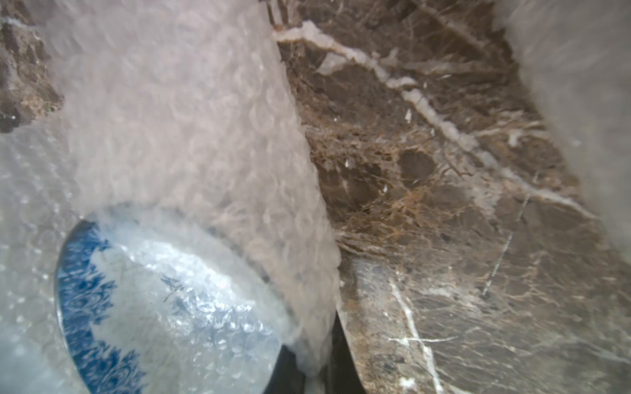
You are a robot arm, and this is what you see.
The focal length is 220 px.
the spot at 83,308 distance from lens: 3.9 inches
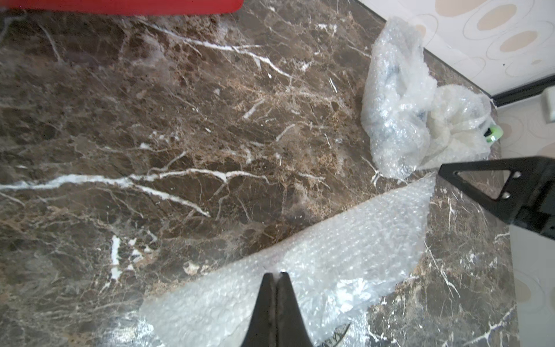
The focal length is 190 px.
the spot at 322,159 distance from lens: 12.1 inches
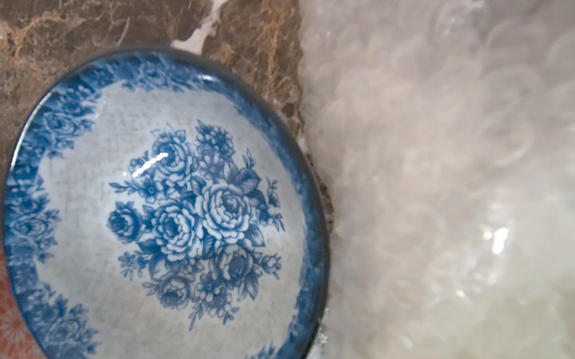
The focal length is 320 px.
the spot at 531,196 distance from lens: 2.2 inches
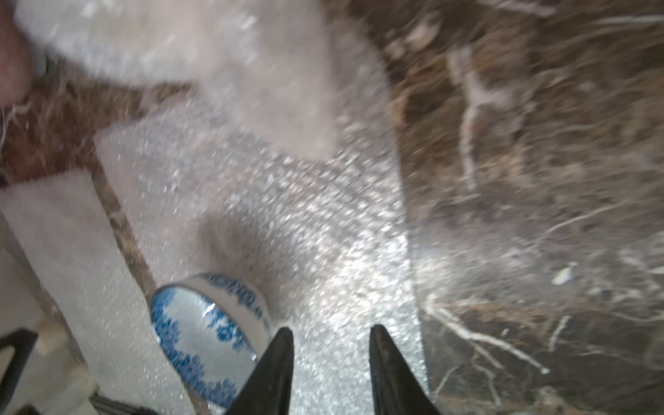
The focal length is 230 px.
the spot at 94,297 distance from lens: 14.5 inches
